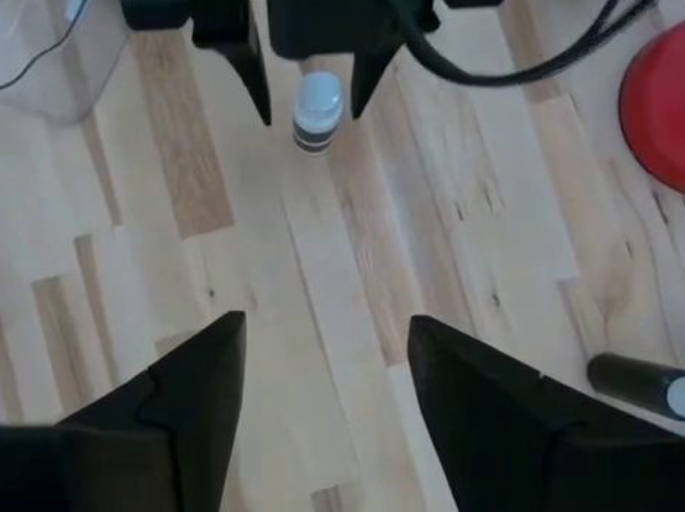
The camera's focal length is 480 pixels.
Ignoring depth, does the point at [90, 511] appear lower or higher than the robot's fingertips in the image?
The point at [90, 511] is lower in the image.
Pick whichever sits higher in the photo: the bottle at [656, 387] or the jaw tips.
In the photo, the jaw tips appear higher than the bottle at [656, 387].
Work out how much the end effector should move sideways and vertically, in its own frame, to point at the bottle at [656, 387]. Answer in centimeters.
You'd move 23.7 cm to the right and 14.0 cm down.
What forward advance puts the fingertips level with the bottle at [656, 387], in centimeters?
16.8 cm from the fingertips.
